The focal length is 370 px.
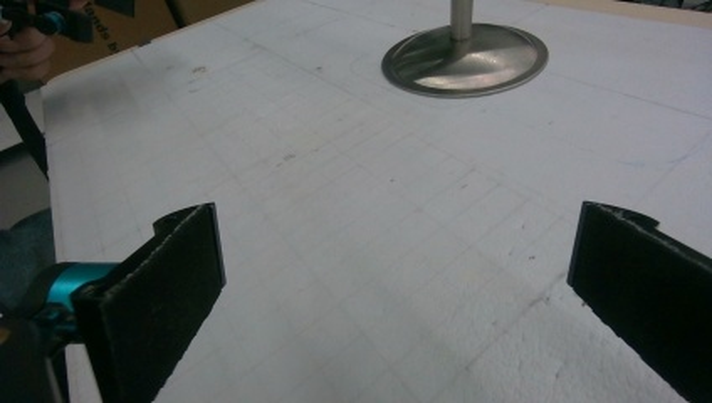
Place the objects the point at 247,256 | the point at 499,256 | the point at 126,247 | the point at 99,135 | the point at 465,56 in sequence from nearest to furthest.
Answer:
the point at 499,256
the point at 247,256
the point at 126,247
the point at 465,56
the point at 99,135

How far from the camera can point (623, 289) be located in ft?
0.252

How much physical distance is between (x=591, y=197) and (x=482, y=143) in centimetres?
7.4

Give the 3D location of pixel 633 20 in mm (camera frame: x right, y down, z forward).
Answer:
(259, -168, 335)

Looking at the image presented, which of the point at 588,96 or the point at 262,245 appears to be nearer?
the point at 262,245

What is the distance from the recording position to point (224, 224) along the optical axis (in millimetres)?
232

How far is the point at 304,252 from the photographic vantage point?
205 millimetres

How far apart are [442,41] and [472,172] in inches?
7.14

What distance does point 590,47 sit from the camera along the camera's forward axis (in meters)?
0.314

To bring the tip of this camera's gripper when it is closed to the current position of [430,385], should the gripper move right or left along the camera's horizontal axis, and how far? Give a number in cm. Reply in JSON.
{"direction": "right", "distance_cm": 2.2}

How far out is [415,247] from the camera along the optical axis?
194mm

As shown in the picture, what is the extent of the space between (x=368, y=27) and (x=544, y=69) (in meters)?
0.205

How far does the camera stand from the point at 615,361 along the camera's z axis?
0.467 ft

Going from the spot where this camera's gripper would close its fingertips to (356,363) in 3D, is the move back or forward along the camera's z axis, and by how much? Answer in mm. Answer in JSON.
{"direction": "forward", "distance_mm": 46}

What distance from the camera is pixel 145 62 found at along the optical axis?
0.474 m

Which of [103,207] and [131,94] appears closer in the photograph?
[103,207]

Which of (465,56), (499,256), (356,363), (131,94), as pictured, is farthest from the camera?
(131,94)

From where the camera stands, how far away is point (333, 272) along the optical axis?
0.634 ft

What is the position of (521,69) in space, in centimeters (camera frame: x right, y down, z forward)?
(13.9, -11.1, 30.2)

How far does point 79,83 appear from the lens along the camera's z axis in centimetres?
46.2

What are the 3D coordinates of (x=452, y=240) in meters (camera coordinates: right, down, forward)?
(0.052, 0.021, 0.194)

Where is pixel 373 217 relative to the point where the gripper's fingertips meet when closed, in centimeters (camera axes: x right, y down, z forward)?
(0.2, 0.1, 10.3)

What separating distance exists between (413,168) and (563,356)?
5.28 inches

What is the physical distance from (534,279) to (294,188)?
152 mm

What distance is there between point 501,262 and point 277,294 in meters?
0.114

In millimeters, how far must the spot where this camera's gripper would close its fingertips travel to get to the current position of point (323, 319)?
83
